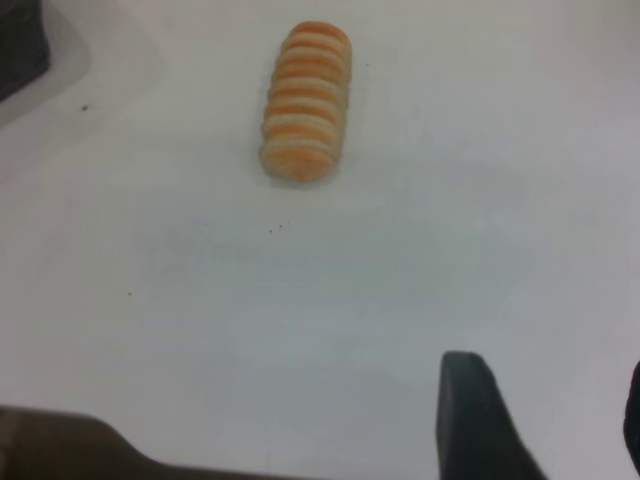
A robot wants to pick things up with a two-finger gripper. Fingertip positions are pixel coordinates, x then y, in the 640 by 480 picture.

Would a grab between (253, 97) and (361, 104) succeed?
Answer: Yes

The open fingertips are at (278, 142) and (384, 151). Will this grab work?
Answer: No

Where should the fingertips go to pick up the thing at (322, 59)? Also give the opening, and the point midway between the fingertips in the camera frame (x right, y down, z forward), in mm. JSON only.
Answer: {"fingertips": [[255, 100], [359, 114]], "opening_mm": 86, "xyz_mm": [-6, -114, 503]}

